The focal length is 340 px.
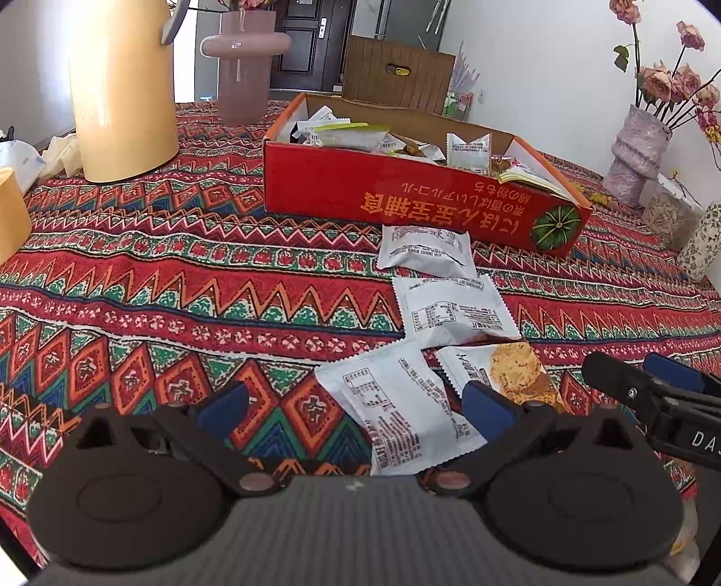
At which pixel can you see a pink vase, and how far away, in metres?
[243,62], 0.406 metres

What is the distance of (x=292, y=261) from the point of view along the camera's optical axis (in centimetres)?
25.0

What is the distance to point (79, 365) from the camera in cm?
15.2

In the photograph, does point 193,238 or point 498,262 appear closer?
point 193,238

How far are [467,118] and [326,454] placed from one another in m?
2.192

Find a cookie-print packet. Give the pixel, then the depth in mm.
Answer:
[514, 374], 188 mm

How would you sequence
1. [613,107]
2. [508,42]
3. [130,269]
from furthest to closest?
[508,42] > [613,107] > [130,269]

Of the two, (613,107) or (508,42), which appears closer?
(613,107)

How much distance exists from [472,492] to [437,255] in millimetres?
212

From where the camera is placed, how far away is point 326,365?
0.598 ft

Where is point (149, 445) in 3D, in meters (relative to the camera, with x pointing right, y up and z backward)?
(-0.057, -0.040, -0.074)

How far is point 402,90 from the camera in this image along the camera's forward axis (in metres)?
1.048

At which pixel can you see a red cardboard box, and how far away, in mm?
[405,198], 278 mm

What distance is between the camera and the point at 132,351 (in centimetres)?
17.0

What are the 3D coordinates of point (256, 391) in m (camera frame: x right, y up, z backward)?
(-0.053, -0.048, -0.170)

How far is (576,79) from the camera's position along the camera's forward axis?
0.846 meters

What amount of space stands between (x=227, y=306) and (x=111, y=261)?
0.388 ft

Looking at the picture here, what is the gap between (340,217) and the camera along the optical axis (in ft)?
0.968

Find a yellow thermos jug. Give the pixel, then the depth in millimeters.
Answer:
(121, 85), 239 millimeters

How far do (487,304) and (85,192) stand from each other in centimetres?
44.5

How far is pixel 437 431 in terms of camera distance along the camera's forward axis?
156 mm
